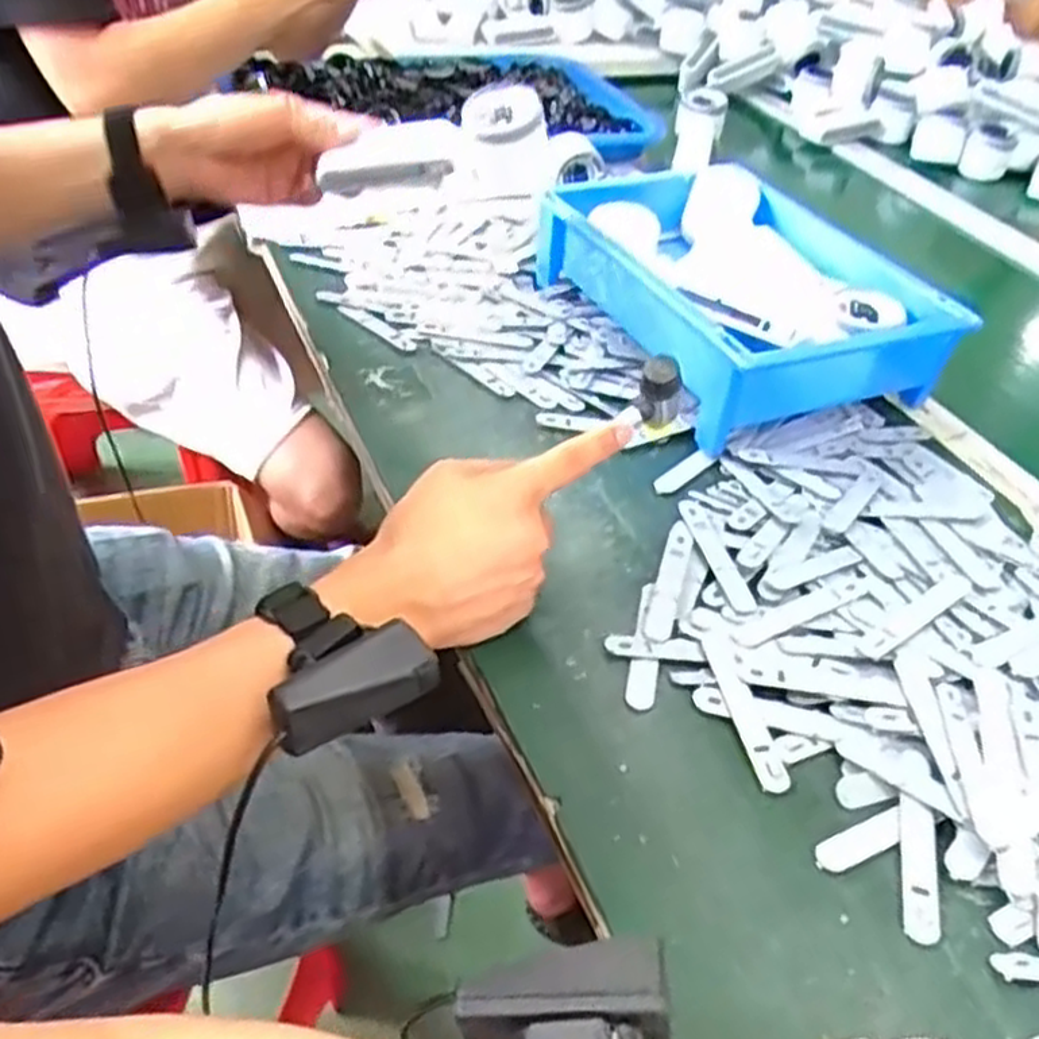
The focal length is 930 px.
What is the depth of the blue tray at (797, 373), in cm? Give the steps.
Opposite edges: (561, 188), (916, 405)
Actual size ≈ 33.8 cm
Size in pixels = sqrt((916 - 561)^2 + (405 - 188)^2) = 416 px
Distance from the camera = focal length * actual size / size in pixels = 930 * 33.8 / 416 = 75.6 cm
